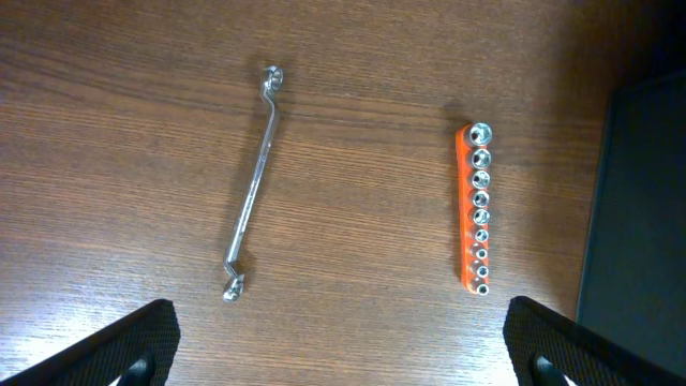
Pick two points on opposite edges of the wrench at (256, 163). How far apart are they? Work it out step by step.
True size ≈ 16.4 cm
Edges: (227, 302), (277, 67)
Apparent size = √((277 − 227)² + (302 − 67)²) = 240 px
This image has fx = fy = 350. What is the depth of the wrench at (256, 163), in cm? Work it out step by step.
Depth = focal length × true size ÷ apparent size = 350 × 16.4 ÷ 240 = 23.9 cm
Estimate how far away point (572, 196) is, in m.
0.261
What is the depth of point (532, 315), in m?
0.083
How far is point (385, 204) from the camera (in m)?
0.254
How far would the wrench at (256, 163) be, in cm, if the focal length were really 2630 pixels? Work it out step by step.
Depth = focal length × true size ÷ apparent size = 2630 × 16.4 ÷ 240 = 179.7 cm
